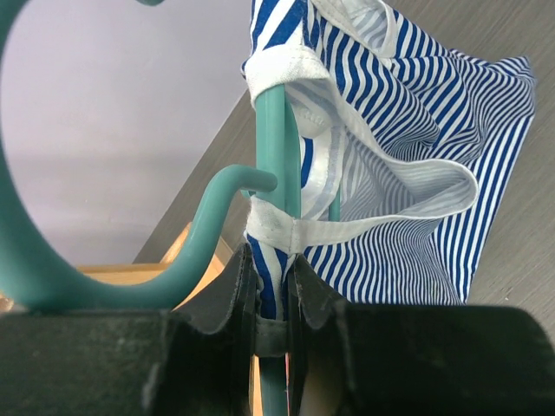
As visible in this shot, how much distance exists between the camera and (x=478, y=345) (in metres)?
0.032

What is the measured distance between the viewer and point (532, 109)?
15.31 inches

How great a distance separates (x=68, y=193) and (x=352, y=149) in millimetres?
538

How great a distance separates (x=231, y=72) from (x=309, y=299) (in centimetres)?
58.4

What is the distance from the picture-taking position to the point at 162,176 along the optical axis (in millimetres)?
657

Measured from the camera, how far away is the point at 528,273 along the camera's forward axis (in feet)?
1.268

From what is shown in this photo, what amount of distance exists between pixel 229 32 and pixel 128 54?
0.540 ft

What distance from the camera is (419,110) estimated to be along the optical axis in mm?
222

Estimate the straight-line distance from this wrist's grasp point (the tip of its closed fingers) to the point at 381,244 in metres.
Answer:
0.101

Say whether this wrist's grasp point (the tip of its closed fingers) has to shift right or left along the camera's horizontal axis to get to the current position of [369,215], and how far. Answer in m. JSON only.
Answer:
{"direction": "right", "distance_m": 0.062}

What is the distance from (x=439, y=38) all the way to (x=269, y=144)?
0.474 metres

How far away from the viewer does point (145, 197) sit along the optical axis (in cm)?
66.5

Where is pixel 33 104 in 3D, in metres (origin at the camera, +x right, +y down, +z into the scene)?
(-0.320, -0.138, 0.439)

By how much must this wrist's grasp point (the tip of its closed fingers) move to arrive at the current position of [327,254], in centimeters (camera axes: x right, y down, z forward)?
(2.9, 0.5, 3.0)

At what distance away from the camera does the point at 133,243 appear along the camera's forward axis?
0.731 meters

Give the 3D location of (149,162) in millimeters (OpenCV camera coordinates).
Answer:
(-234, -86, 617)

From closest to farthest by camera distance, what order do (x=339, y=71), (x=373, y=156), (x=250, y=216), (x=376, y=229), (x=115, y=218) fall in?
(x=250, y=216)
(x=339, y=71)
(x=373, y=156)
(x=376, y=229)
(x=115, y=218)

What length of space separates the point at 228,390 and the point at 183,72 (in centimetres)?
56.0

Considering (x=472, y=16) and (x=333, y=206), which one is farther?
(x=472, y=16)

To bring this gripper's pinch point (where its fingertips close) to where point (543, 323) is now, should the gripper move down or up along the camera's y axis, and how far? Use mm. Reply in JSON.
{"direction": "down", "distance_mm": 109}

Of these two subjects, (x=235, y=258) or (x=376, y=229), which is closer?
(x=235, y=258)

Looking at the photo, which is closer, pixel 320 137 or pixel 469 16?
pixel 320 137

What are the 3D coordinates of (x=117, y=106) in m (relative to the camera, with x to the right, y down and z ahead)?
(-0.243, -0.157, 0.511)

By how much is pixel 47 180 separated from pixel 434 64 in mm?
546

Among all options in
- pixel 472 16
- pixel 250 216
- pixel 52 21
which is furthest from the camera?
pixel 472 16

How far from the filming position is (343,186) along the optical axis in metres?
0.184

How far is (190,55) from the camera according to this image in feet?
1.738
